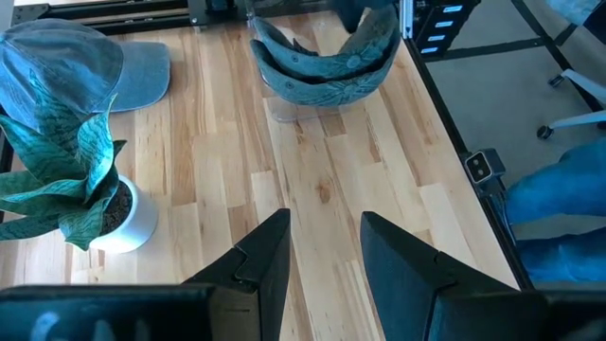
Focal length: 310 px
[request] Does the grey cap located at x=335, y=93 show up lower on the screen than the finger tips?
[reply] No
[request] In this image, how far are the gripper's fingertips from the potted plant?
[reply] 333 mm
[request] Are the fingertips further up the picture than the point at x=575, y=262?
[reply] Yes
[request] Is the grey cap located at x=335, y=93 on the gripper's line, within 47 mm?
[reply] Yes
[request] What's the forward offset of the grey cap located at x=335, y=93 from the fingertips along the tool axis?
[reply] 296 mm
